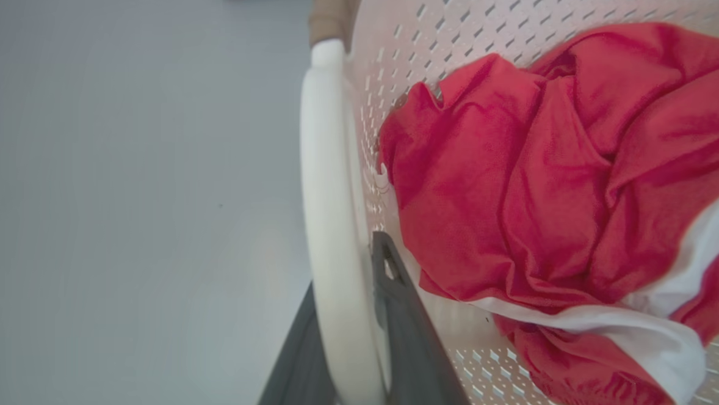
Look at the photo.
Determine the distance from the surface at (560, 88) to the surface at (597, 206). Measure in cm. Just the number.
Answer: 6.3
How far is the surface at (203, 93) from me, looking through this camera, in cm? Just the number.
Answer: 21.4
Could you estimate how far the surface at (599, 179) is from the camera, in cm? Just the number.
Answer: 14.4
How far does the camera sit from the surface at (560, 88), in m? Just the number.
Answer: 0.144
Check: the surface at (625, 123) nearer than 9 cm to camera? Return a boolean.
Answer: false
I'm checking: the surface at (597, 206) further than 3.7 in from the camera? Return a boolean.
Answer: true
